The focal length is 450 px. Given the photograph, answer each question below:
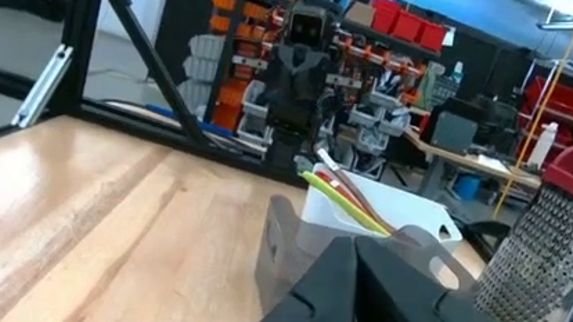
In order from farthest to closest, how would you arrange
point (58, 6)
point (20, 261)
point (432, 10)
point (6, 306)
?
point (432, 10), point (58, 6), point (20, 261), point (6, 306)

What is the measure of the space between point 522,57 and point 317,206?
15.523ft

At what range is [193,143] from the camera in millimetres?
754

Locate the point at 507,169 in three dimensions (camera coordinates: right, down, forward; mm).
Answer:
(1201, 46, 2380)

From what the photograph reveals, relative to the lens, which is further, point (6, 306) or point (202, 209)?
point (202, 209)

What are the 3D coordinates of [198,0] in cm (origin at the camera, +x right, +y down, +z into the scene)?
(-85.0, -156.0, 447.8)

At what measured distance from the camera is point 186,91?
2825 mm

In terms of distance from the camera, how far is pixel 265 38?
2.503 metres

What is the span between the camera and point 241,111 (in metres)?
2.603

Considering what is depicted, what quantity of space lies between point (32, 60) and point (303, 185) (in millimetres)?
502

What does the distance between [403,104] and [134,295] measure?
6.790 ft

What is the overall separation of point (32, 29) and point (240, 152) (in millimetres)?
399

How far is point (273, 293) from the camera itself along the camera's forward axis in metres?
0.415

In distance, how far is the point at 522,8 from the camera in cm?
458.6

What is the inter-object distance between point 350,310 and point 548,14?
545.7 centimetres

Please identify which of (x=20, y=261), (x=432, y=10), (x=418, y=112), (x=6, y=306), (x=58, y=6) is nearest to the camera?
(x=6, y=306)

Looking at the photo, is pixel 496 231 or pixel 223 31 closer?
pixel 496 231

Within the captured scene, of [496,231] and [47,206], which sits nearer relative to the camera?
[47,206]

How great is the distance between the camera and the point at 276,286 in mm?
414

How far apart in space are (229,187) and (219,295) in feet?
0.891

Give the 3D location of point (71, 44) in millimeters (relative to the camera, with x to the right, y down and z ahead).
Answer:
(-331, -178, 713)

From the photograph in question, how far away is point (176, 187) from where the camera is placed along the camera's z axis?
2.005 feet

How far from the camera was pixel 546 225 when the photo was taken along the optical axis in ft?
1.413
